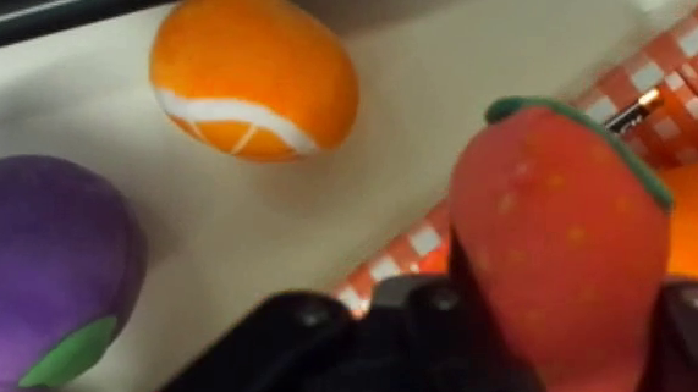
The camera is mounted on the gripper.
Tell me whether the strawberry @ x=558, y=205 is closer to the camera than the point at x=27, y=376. yes
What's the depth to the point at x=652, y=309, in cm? Somewhere near 13.5 cm.
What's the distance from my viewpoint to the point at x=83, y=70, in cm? That's 27.7 cm.
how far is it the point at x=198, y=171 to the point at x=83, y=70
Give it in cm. Just about 4.7 cm.
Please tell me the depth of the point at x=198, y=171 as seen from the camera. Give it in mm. That's 287 mm.
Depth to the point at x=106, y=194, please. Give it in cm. That's 26.2 cm.
